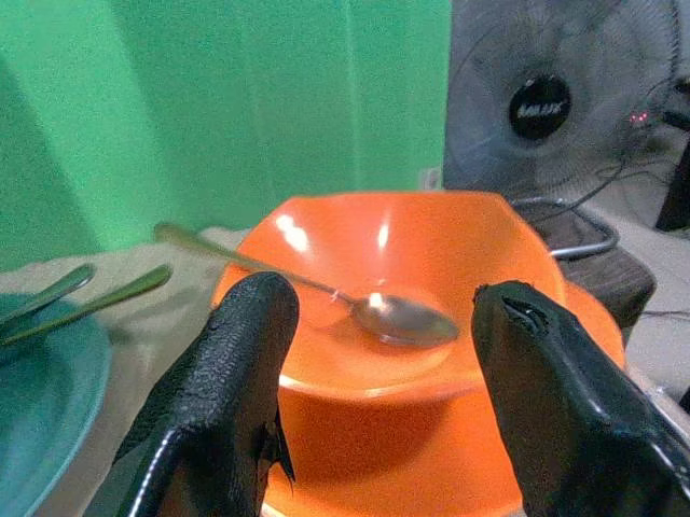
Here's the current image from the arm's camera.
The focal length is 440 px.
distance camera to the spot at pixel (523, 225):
25.1 cm
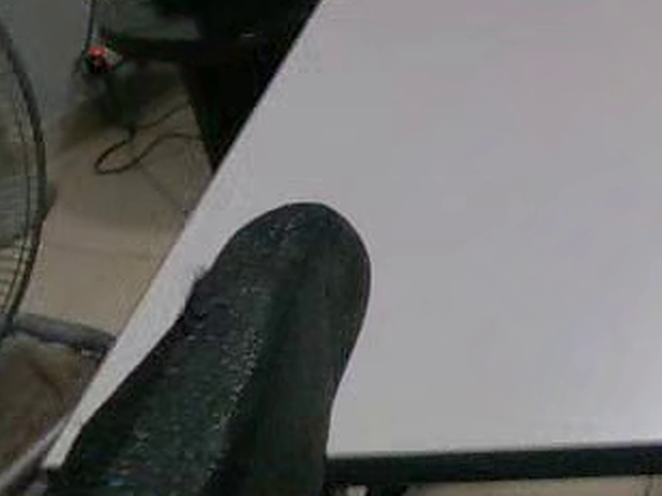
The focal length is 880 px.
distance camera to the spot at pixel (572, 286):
34.8 cm
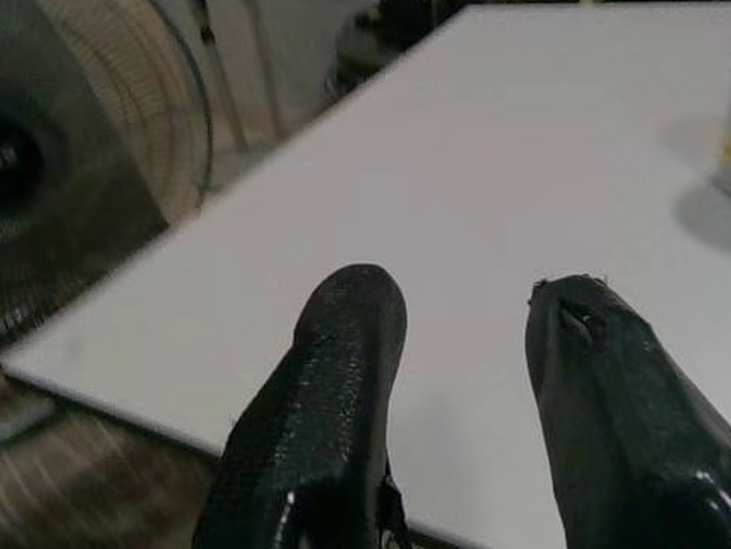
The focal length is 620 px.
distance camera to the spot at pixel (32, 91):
58.9 cm
